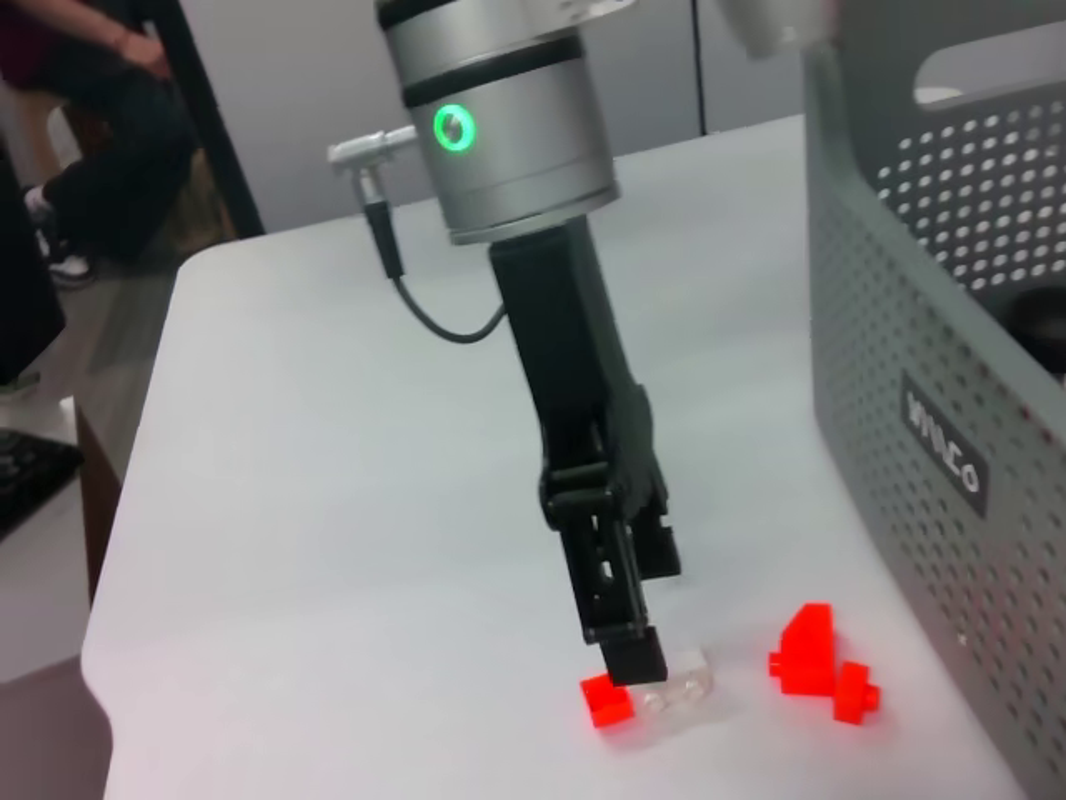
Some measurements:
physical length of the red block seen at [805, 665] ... 3.2 centimeters.
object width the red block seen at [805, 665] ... 1.9 centimeters.
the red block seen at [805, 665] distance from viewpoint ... 36.9 centimeters.
